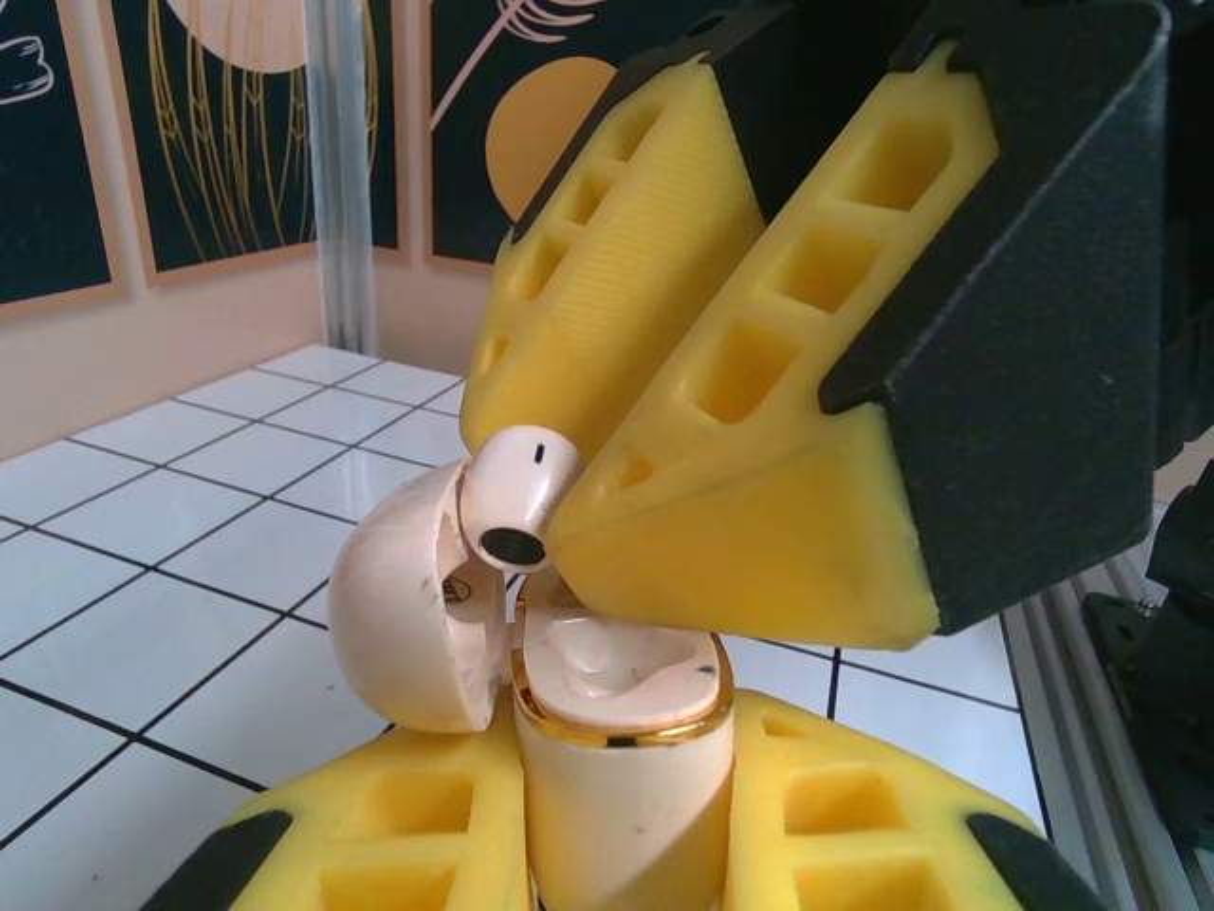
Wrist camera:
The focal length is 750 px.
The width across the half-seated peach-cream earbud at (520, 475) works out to 1.0 centimeters.
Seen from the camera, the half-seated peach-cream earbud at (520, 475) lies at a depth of 8.3 centimeters.
